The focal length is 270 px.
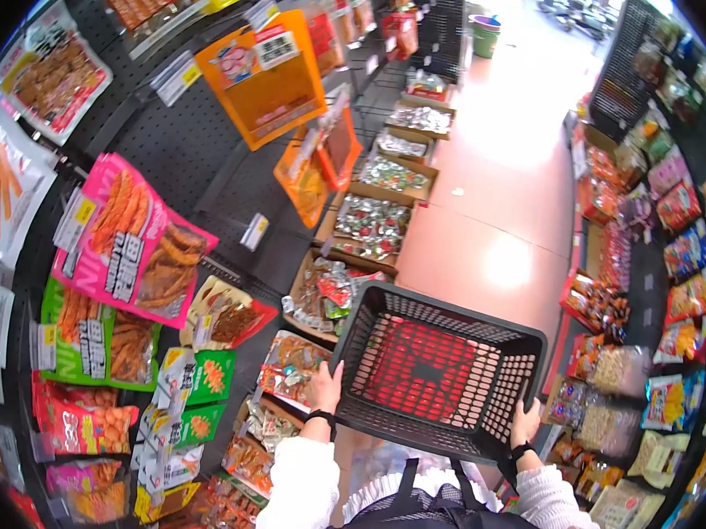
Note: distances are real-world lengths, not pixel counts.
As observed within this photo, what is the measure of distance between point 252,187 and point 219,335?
1.294 ft

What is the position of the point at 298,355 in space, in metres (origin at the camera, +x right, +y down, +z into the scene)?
(-0.227, 0.376, 1.063)

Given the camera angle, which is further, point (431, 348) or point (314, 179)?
point (431, 348)

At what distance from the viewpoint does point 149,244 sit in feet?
0.975

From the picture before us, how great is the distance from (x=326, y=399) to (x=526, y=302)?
3.836ft

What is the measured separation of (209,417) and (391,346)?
57.1 centimetres

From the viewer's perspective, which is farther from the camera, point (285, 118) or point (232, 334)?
point (232, 334)

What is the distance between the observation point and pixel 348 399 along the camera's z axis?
2.454 ft

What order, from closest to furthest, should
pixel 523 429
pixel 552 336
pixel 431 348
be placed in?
pixel 523 429, pixel 431 348, pixel 552 336

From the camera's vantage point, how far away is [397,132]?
138.8 centimetres

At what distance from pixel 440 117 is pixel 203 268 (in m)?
1.470

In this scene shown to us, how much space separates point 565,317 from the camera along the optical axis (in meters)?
0.990

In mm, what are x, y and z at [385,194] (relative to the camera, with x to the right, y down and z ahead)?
(151, -330, 1251)

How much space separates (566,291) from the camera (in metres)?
0.955

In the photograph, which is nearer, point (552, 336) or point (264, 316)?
point (264, 316)

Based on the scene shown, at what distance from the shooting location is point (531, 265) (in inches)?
49.81

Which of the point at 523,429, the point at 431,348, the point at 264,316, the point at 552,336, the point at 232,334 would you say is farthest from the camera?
the point at 552,336

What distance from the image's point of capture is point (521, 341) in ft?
2.348

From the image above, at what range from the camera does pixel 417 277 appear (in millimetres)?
1498

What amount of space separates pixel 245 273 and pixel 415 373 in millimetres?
598

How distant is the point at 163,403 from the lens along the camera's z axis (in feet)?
1.316

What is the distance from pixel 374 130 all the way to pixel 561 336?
4.661 ft

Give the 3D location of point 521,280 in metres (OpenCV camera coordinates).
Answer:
(0.905, 0.080, 1.252)
